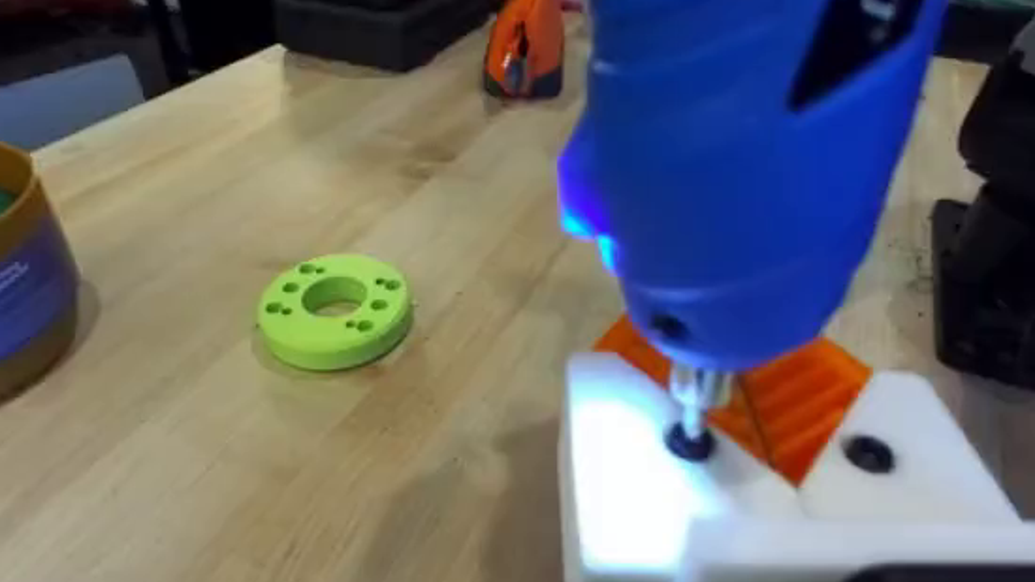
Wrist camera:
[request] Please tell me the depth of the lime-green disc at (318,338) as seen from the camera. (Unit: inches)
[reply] I'd estimate 14.9 in.
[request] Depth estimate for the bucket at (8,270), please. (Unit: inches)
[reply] It's 13.1 in away.
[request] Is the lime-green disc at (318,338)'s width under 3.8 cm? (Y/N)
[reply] N.
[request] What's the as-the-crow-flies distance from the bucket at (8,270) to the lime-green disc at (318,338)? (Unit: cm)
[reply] approx 14.9 cm
